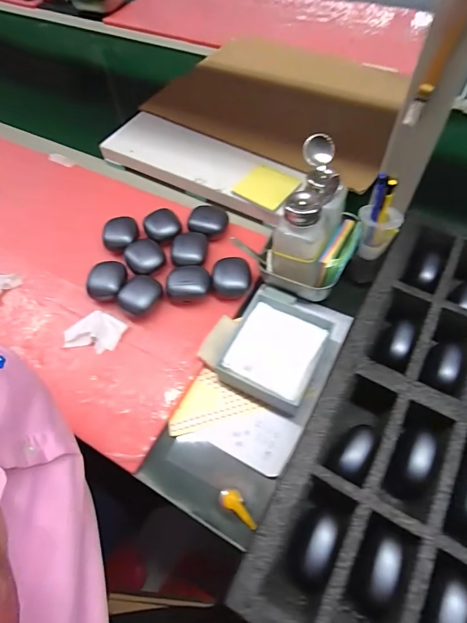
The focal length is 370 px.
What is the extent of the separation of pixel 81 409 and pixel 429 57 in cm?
46.3

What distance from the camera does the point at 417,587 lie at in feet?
0.88

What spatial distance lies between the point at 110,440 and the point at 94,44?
3.471ft

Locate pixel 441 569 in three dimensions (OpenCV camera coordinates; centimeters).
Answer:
(16.1, 19.9, 28.8)

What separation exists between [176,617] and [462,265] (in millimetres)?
594

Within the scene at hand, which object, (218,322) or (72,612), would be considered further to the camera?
(218,322)

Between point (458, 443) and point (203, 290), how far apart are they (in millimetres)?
311

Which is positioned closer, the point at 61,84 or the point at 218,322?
the point at 218,322

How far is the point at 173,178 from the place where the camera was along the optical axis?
59.1cm

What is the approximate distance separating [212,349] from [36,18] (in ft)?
3.77

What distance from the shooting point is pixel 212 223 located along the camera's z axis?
1.735ft

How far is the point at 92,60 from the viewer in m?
1.04

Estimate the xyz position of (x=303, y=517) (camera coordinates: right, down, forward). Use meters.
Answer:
(0.063, 0.187, 0.339)

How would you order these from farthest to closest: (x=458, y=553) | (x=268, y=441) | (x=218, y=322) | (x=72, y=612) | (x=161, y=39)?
(x=161, y=39)
(x=218, y=322)
(x=268, y=441)
(x=458, y=553)
(x=72, y=612)

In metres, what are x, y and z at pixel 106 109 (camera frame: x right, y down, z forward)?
(-0.391, -0.623, 1.151)

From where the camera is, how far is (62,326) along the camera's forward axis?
0.48 meters

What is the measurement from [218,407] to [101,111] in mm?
1119

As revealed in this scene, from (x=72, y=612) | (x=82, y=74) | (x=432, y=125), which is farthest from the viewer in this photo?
(x=82, y=74)

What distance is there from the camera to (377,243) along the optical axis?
0.42m

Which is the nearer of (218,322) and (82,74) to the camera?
(218,322)

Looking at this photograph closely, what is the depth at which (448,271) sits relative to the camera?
40.6 centimetres

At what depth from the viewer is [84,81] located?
3.662 ft

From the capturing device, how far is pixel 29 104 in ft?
4.26
